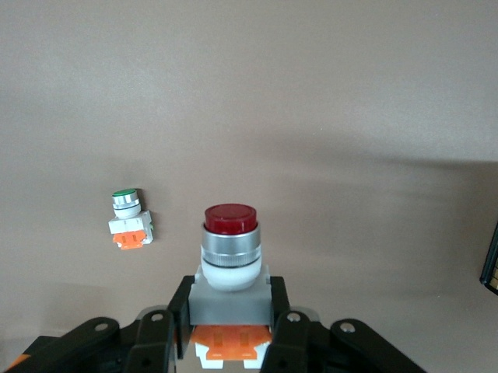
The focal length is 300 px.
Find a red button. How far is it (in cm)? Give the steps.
Position in the image: (230, 219)
Edges: (205, 219), (256, 219)
Size in the image = 256 − 205 = 51 px
Real size ≈ 2.2 cm
Distance from the camera = focal length × real size / size in the image = 300 × 2.2 / 51 = 12.9 cm
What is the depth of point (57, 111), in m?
0.32
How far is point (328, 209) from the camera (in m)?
0.36
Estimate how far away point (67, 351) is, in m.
0.10
